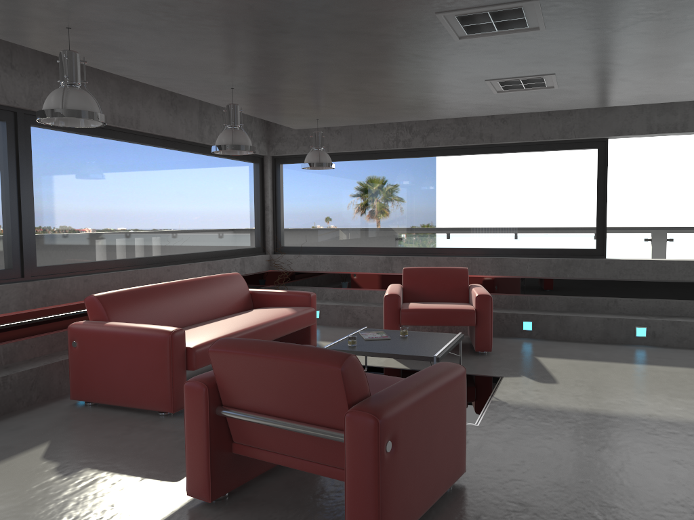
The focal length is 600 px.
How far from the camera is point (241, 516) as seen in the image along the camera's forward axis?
2996 mm

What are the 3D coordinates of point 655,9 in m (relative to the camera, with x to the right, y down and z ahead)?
(1.74, -1.41, 3.39)

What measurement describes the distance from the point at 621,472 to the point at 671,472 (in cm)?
29

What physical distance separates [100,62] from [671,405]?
5.06 meters

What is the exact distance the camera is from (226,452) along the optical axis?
3143 millimetres

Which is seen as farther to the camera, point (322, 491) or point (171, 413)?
point (171, 413)

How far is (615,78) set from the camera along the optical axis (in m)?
5.03

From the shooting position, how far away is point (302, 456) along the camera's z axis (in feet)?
9.61

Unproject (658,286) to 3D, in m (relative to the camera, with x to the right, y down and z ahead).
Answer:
(3.74, 0.31, 7.21)

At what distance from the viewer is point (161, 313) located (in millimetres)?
5494

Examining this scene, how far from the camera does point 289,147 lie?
8907mm

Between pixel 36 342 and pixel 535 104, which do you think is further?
pixel 535 104

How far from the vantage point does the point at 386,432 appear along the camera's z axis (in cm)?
254

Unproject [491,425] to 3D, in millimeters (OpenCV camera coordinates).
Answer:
(1028, 1182, 4289)

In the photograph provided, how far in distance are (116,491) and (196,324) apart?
8.34 feet

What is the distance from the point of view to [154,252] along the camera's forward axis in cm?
691

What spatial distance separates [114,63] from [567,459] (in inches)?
163

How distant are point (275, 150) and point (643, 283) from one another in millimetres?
5323

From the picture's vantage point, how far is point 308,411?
9.15 feet

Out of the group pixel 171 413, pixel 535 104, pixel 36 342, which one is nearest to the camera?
pixel 171 413

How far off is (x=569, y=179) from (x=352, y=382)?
5.97 meters

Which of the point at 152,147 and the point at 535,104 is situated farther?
the point at 152,147

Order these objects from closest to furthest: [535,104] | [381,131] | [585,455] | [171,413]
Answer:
[585,455] < [171,413] < [535,104] < [381,131]
